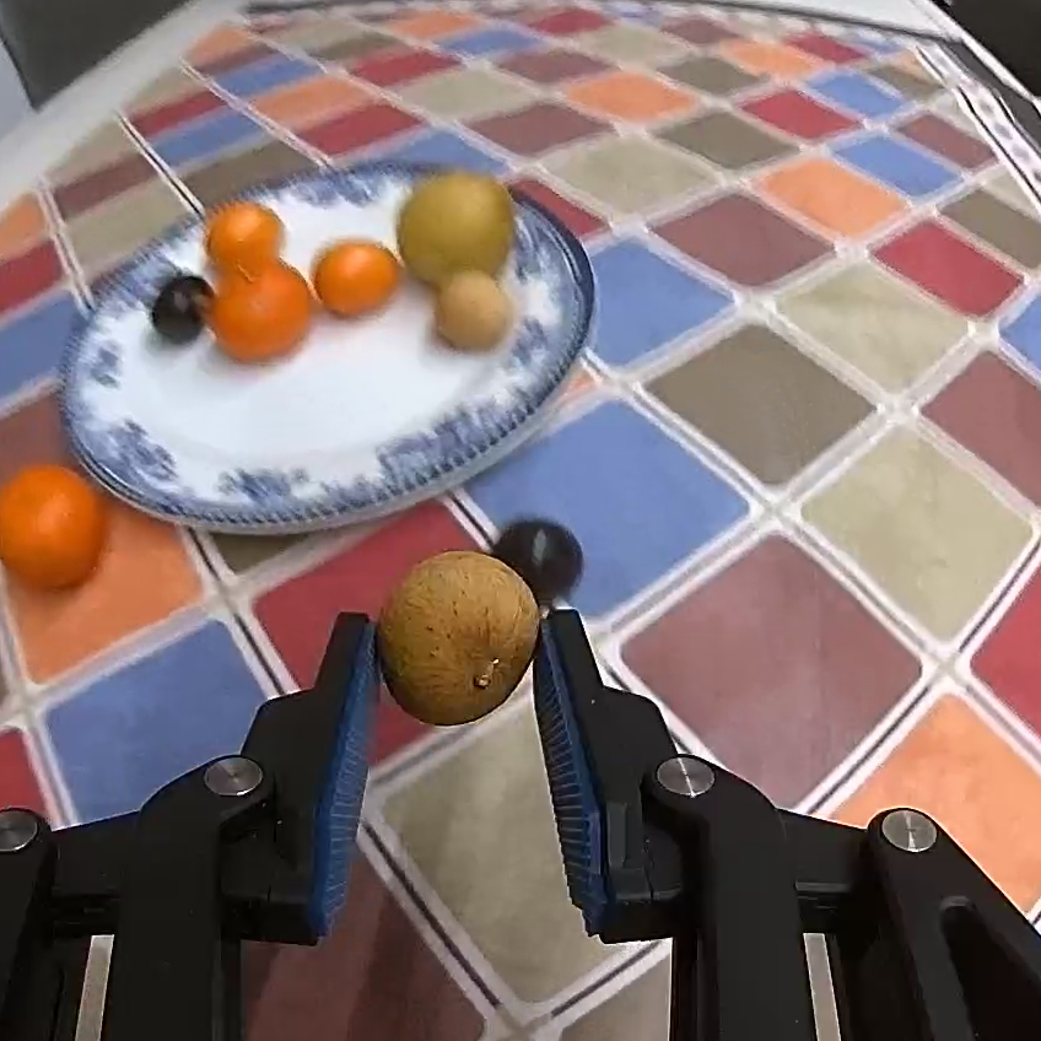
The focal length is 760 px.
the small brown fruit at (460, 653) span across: 0.02 m
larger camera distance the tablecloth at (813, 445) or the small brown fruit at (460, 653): the tablecloth
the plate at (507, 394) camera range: 0.25 m
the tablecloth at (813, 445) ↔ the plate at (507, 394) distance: 0.11 m
